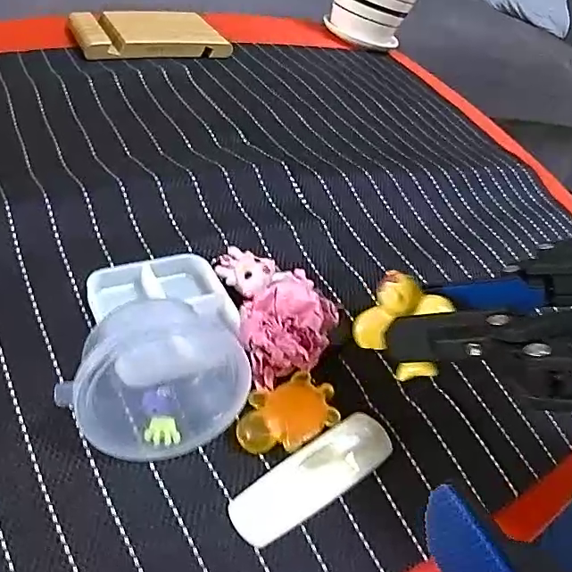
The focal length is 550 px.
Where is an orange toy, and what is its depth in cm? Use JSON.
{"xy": [291, 412], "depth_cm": 21.0}
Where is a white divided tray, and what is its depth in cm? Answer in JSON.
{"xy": [187, 279], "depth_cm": 24.5}
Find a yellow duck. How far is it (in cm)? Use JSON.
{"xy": [401, 295], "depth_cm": 19.9}
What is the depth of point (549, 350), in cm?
14.0
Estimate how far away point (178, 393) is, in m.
0.187
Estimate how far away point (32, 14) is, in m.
0.536
